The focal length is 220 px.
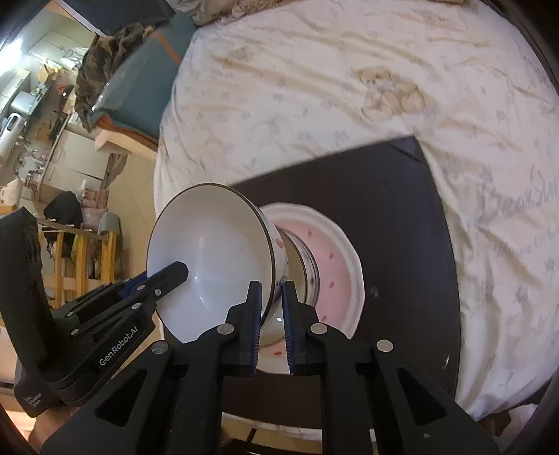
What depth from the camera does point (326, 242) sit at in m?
0.231

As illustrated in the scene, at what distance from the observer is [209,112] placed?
1.376 ft

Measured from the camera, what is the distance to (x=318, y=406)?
0.216m

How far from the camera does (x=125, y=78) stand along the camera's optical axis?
0.363 m

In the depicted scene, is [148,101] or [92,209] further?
[92,209]

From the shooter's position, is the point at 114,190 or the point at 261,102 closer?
the point at 261,102

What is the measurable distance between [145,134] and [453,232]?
666 mm

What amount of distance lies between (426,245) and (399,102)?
216 millimetres

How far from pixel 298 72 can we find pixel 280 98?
0.235ft

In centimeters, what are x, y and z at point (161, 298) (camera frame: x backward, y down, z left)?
(-14.1, 4.8, 8.2)

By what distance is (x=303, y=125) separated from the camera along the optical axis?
312mm

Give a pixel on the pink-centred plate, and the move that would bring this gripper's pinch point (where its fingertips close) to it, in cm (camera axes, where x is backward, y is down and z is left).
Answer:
(346, 259), offset (-8.1, -1.0, -7.6)

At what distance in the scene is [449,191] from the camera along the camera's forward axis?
0.640ft

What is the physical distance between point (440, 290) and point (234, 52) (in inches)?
27.92

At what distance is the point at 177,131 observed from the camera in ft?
1.473

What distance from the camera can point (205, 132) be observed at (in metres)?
0.410

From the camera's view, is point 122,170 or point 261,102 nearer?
point 261,102

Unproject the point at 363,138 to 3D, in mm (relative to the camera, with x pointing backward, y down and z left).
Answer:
(-265, -134, -130)
